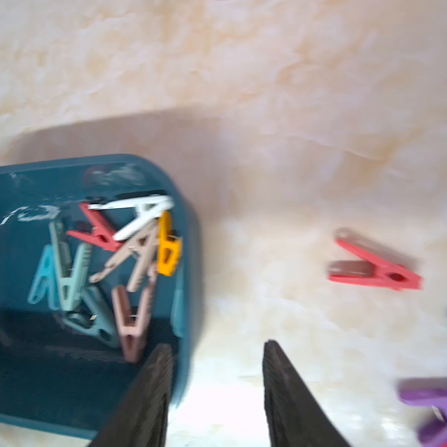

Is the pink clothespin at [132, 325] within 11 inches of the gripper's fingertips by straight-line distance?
yes

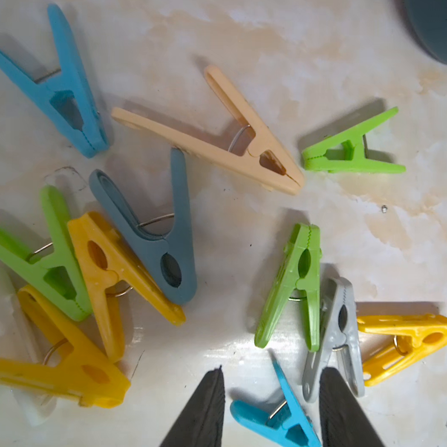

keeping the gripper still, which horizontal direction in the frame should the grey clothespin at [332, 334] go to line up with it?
left

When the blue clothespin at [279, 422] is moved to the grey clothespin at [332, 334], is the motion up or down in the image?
up

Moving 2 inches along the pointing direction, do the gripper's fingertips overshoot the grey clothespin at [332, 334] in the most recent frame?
yes

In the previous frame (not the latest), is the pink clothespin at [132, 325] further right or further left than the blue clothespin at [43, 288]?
right

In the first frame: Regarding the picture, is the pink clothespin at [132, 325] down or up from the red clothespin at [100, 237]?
down

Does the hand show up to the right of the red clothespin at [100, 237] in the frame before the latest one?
yes

